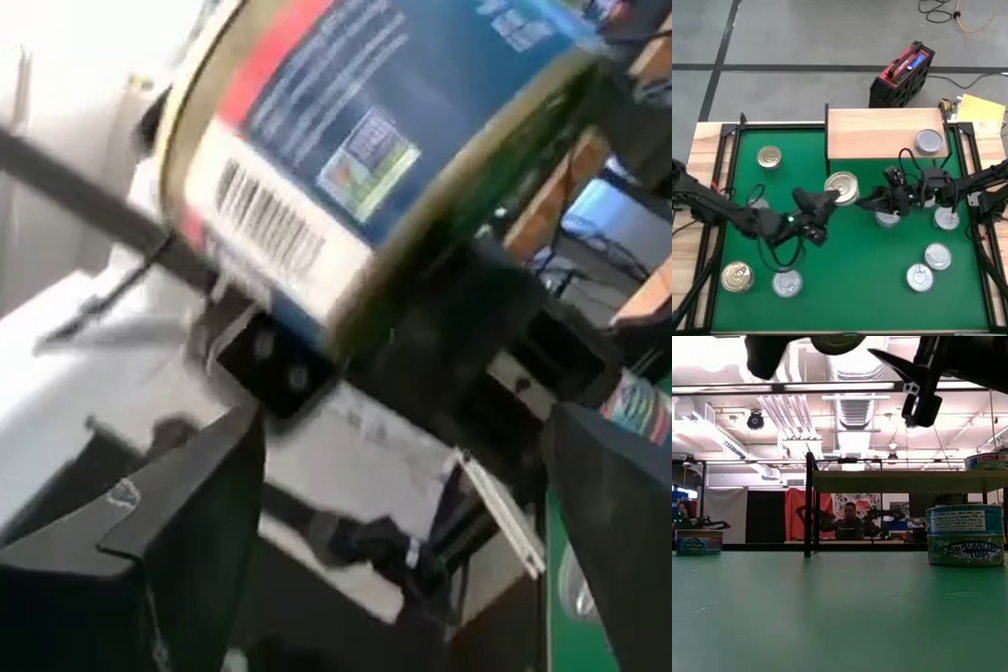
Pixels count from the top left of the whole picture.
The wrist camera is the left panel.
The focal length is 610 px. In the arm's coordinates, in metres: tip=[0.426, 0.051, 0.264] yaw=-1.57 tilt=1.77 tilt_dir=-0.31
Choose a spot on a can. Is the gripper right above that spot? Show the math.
Can: pixel (366, 129)
Spot straight below the gripper: (421, 435)
Gap right in the image ≈ 0.035 m, after correcting for the viewing angle (in raw pixels, the point is left of the landing spot)
Gap up in the image ≈ -0.018 m, after correcting for the viewing angle (in raw pixels, the point is above the landing spot)
Image right, in the arm's axes = (cos(yaw), sin(yaw)) = (cos(-1.57), sin(-1.57)) = (0.001, -1.000)
Image up, in the arm's axes = (-sin(yaw), cos(yaw)) = (1.000, 0.001)
Move = gap right · image right + gap up · image up = 0.035 · (0.001, -1.000) + (-0.018) · (1.000, 0.001) = (-0.018, -0.035) m
New position = tip + move = (0.426, 0.051) + (-0.018, -0.035) = (0.408, 0.016) m
Distance to move = √((-0.018)² + (-0.035)²) = 0.039 m
Lined up (within 0.02 m)? 0.039 ≥ 0.02, so no
